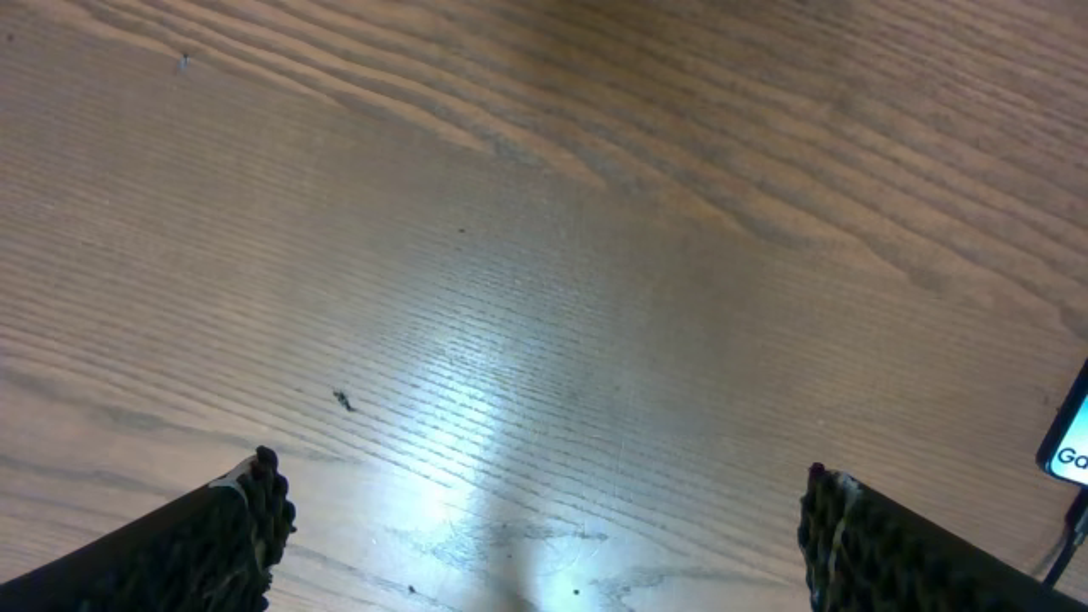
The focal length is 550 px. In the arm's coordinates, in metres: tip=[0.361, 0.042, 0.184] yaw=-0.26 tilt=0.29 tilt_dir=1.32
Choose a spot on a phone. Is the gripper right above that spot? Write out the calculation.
Phone: at (1063, 451)
Going straight down, the gripper lands at: (548, 310)
Error right in the image: about 0.272 m
Error up in the image: about -0.071 m
Image right, in the arm's axes = (cos(yaw), sin(yaw)) = (cos(-0.26), sin(-0.26)) = (0.966, -0.257)
Image up, in the arm's axes = (-sin(yaw), cos(yaw)) = (0.257, 0.966)
Move = error right * image right + error up * image up = 0.272 * (0.966, -0.257) + (-0.071) * (0.257, 0.966) = (0.245, -0.138) m
New position = tip + move = (0.361, 0.042) + (0.245, -0.138) = (0.606, -0.096) m
Length of the move = sqrt(0.245^2 + (-0.138)^2) = 0.281 m
Lined up (within 0.02 m)? 0.281 >= 0.02, so no
